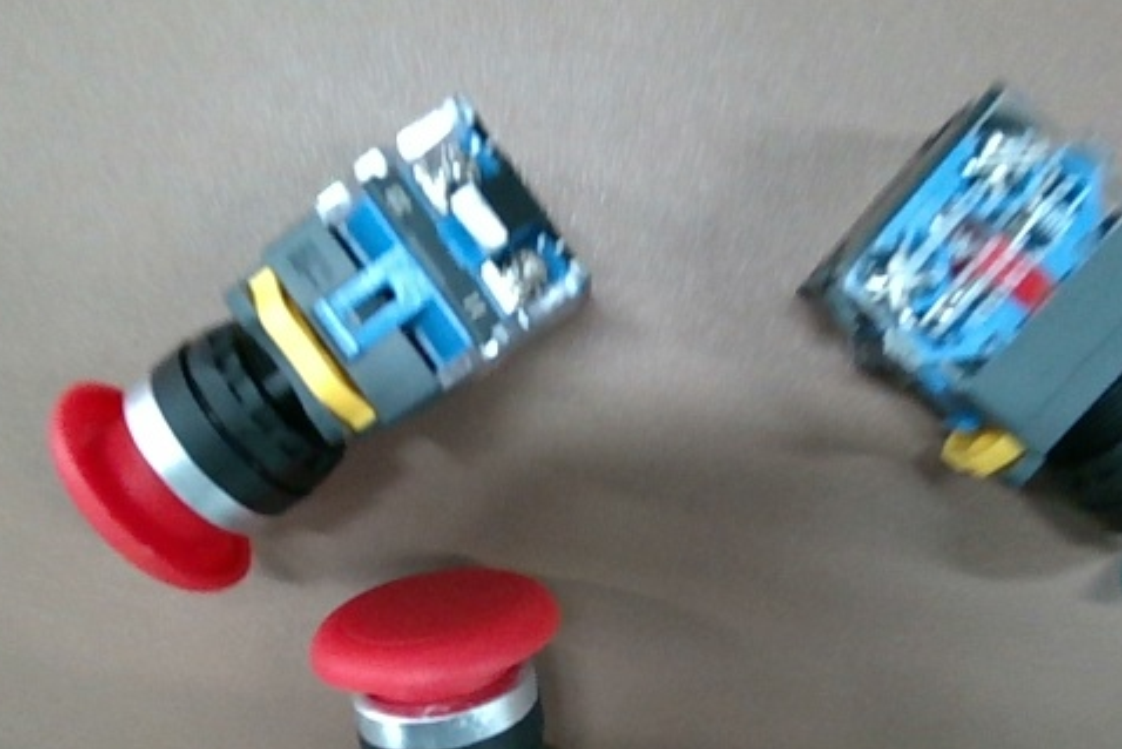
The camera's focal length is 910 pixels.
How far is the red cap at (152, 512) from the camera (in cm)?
13.1
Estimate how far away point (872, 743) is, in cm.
16.5
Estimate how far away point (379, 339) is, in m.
0.122
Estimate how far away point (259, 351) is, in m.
0.130
